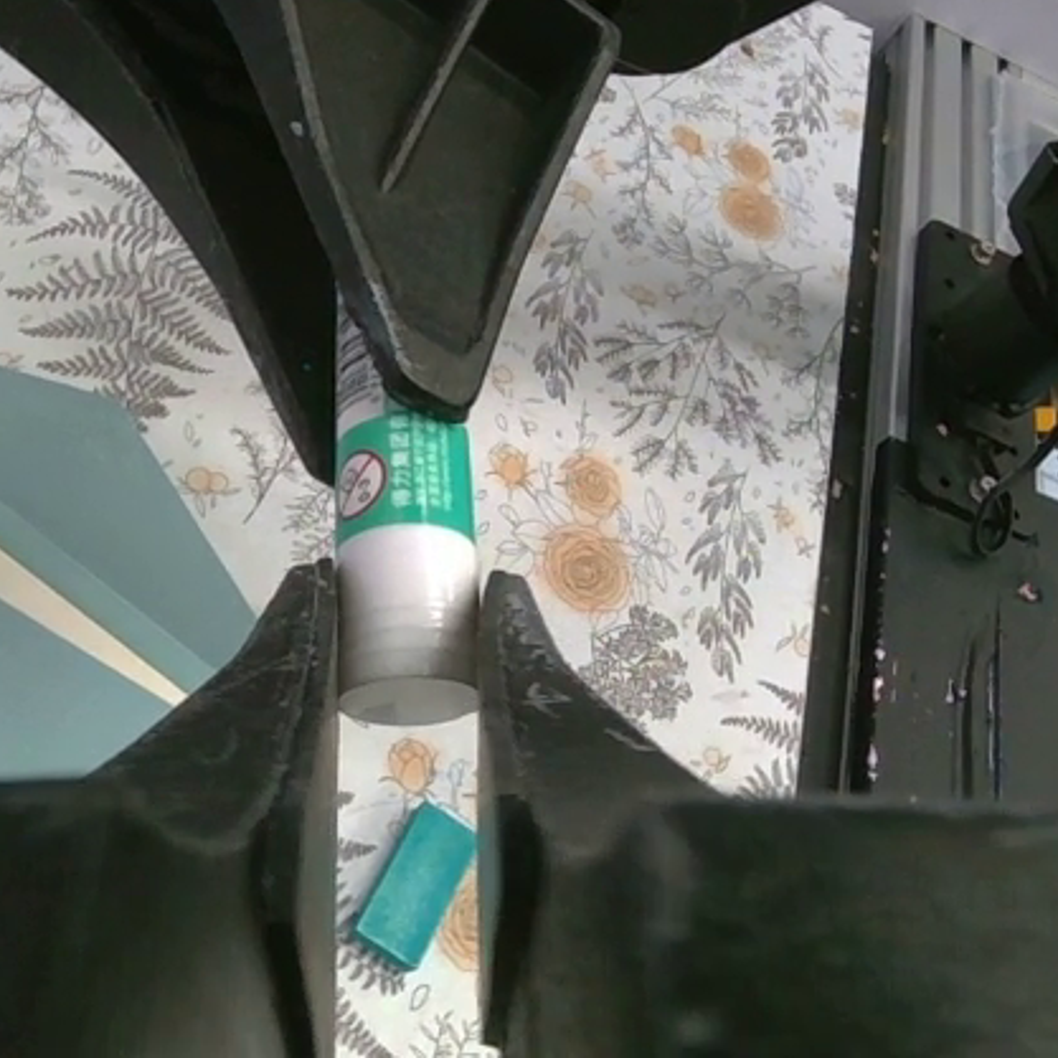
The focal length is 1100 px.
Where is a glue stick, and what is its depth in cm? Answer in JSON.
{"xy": [404, 498], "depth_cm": 14.3}
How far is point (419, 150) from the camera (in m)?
0.166
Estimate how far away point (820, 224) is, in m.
0.622
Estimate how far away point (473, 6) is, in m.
0.173
